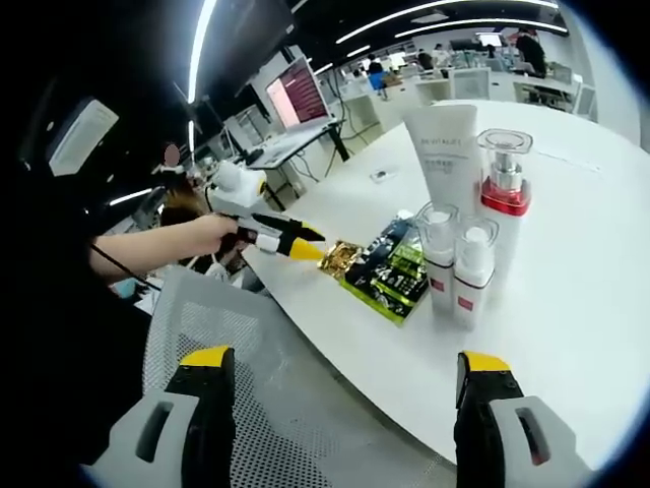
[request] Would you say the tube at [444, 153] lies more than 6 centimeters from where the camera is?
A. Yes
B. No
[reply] A
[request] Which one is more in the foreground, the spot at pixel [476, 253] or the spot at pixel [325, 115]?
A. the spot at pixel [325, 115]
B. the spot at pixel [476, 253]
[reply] B
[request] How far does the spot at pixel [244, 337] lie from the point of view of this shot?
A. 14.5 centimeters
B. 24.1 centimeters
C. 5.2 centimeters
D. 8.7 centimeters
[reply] B
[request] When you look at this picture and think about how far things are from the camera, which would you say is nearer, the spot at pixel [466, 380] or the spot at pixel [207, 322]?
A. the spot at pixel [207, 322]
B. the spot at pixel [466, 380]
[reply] B
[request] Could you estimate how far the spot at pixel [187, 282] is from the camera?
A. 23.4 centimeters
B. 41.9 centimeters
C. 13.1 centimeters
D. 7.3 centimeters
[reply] A
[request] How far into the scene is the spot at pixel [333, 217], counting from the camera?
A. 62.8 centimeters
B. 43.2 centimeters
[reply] B
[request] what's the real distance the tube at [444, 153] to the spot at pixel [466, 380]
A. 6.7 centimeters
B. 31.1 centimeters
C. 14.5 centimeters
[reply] C
